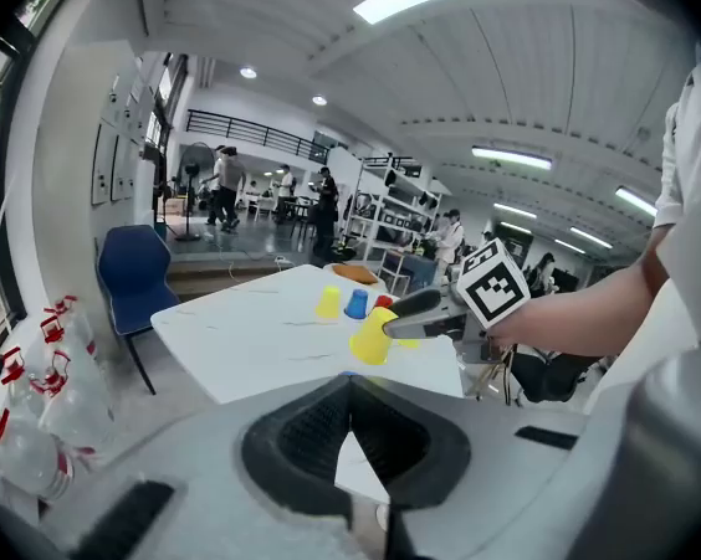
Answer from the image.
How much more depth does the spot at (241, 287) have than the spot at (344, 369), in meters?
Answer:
0.20 metres
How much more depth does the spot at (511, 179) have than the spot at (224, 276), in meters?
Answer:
1.25 metres
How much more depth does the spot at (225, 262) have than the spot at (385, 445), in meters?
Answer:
1.98 metres
